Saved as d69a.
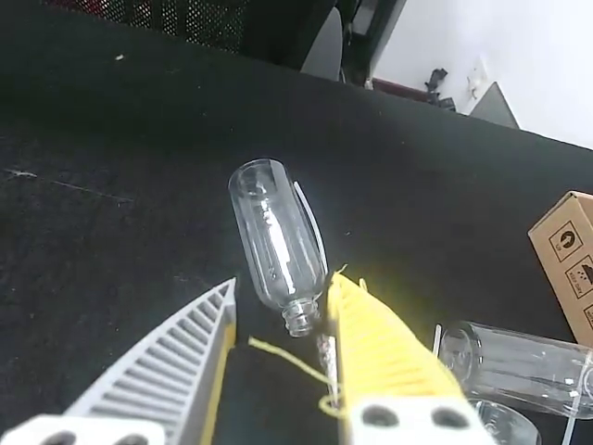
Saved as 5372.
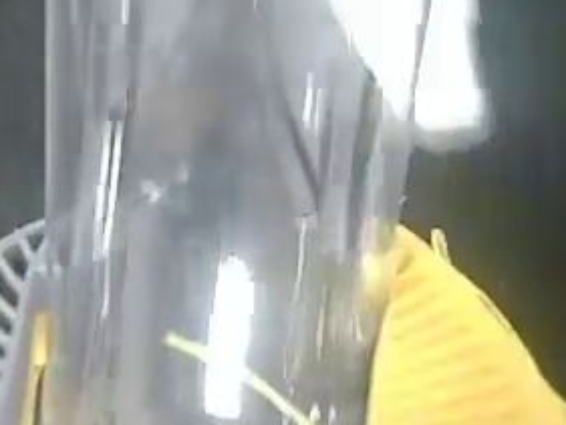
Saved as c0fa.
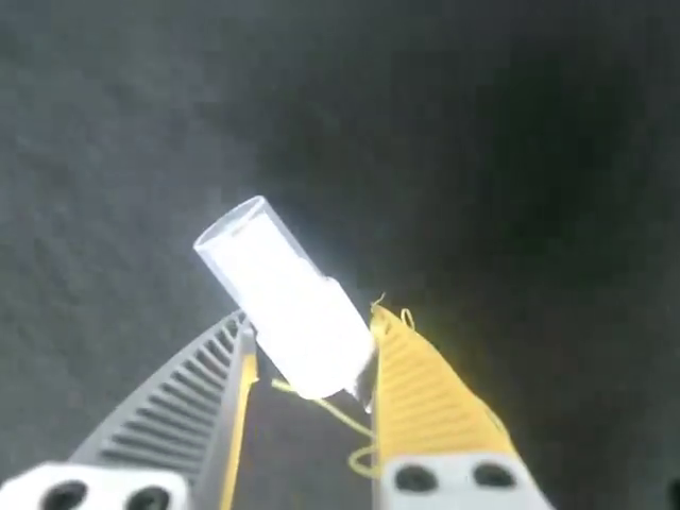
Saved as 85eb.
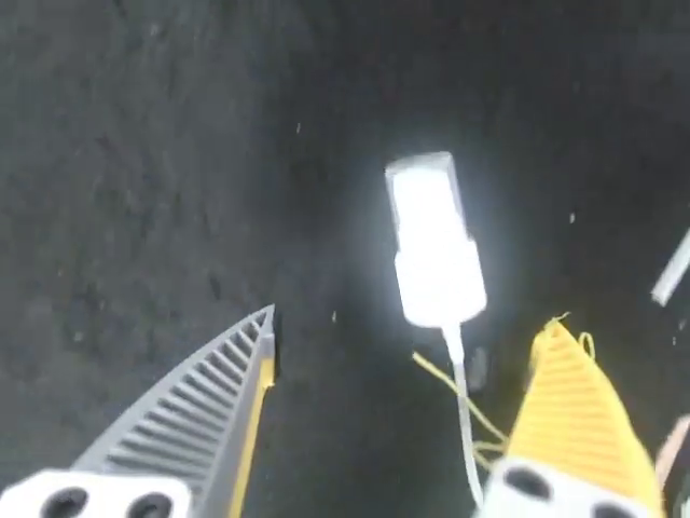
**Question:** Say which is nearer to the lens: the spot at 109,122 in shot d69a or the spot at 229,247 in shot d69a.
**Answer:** Pretty sure it's the spot at 229,247 in shot d69a.

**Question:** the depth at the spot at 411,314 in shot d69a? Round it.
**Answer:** Depth: 0.28 m.

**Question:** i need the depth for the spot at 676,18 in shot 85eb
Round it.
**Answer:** 0.14 m, roughly.

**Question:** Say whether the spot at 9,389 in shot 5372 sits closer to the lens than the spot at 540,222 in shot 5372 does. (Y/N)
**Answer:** Y

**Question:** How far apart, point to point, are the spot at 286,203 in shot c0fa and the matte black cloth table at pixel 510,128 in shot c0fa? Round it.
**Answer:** 0.06 m or so.

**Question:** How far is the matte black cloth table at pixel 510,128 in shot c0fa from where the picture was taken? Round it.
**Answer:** Looks like 0.13 m.

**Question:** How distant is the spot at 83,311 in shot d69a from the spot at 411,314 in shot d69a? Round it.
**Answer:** ~0.21 m

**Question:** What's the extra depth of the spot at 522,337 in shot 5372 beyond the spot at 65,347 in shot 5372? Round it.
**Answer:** It's 0.10 m deeper.

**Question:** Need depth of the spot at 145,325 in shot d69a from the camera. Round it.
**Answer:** Looks like 0.26 m.

